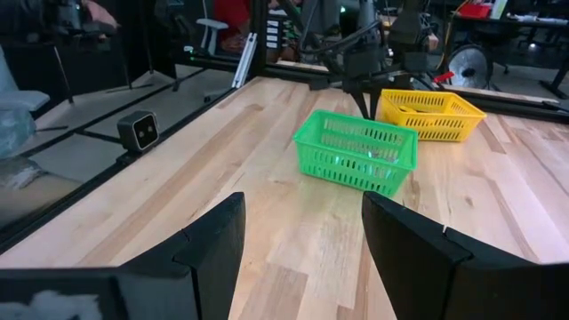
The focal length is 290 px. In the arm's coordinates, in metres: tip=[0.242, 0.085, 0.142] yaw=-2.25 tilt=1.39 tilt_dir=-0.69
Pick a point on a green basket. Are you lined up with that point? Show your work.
Green basket: pixel (374, 168)
Spot straight below the gripper: below the picture
Gap right in the picture ≈ 0.100 m
Gap up in the picture ≈ 0.207 m
Picture right, in the arm's axes = (cos(yaw), sin(yaw)) = (cos(-2.25), sin(-2.25)) = (-0.628, -0.778)
Picture up, in the arm's axes = (-sin(yaw), cos(yaw)) = (0.778, -0.628)
Move = gap right · picture right + gap up · picture up = 0.100 · (-0.628, -0.778) + 0.207 · (0.778, -0.628) = (0.098, -0.208) m
New position = tip + move = (0.242, 0.085) + (0.098, -0.208) = (0.340, -0.123) m
Length of the move = √(0.098² + (-0.208)²) = 0.230 m
Lined up (within 0.02 m)? 0.230 ≥ 0.02, so no
